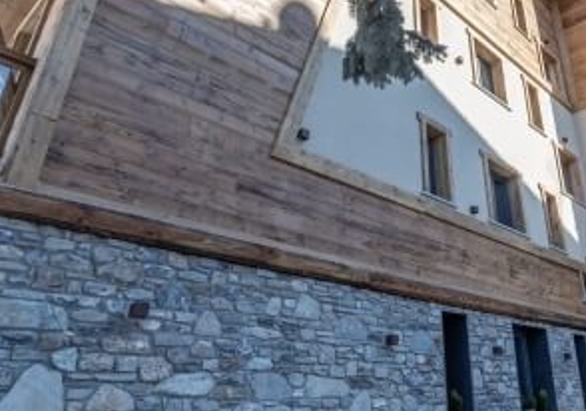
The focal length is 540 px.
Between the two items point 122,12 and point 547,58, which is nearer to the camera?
point 122,12

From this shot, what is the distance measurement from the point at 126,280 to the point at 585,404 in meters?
8.56

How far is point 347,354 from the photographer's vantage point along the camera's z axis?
20.0 feet

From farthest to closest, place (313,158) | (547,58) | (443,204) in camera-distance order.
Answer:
(547,58), (443,204), (313,158)

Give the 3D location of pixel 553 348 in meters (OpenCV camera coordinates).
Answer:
(4.50, 2.44, 9.09)

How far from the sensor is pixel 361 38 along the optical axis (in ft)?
14.4

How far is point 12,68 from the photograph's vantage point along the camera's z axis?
4912mm

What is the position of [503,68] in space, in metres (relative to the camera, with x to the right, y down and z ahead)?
(4.59, -2.97, 10.92)

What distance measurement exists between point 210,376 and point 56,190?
6.47ft

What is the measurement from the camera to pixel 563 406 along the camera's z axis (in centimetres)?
877

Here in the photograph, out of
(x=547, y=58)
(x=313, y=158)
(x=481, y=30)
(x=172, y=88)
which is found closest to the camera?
(x=172, y=88)

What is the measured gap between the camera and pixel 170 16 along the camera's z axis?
572 centimetres

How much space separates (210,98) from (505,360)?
18.6 ft

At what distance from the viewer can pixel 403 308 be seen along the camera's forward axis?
6.88m

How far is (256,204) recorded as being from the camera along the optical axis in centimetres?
588

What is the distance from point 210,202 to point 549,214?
8.00 meters

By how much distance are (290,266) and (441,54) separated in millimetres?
2639

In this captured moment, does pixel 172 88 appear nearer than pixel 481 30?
Yes

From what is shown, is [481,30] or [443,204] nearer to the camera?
[443,204]

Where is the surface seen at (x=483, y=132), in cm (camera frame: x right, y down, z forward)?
(360, -136, 965)

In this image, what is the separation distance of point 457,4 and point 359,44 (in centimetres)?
706

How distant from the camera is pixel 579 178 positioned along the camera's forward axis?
1219 cm

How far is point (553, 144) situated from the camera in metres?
11.6
